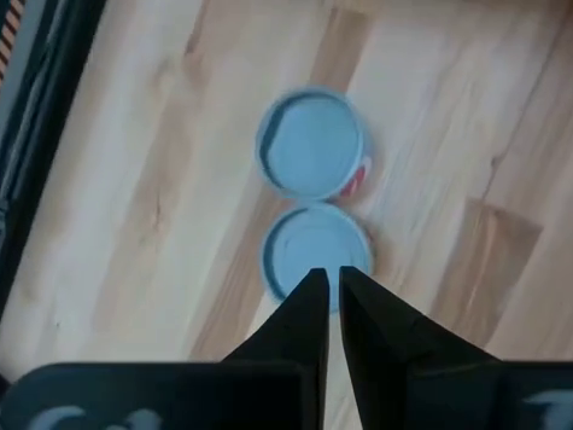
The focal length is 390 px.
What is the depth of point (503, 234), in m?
0.211
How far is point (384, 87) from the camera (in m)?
0.237
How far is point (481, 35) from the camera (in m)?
0.218
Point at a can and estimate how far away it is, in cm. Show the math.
Pixel: (313, 139)
Opposite edges: (314, 87), (314, 199)
Size in the image = 199 − 87 = 112 px
Real size ≈ 6.5 cm
Distance from the camera = focal length × real size ÷ size in the image = 390 × 6.5 ÷ 112 = 22.6 cm
